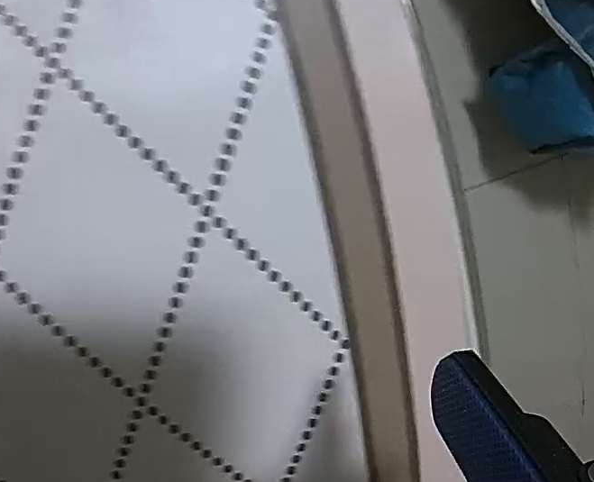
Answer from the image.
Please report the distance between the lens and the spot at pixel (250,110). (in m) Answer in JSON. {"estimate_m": 0.156}
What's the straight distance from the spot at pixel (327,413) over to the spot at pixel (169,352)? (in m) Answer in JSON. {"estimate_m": 0.056}
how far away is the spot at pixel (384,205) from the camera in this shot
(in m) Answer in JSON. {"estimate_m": 0.171}
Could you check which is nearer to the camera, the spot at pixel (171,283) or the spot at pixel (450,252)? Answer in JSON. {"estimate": "spot at pixel (171,283)"}
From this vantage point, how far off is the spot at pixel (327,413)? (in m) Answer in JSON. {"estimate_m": 0.177}
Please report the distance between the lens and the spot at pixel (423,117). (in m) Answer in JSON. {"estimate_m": 0.171}
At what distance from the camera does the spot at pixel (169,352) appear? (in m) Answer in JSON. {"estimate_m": 0.159}
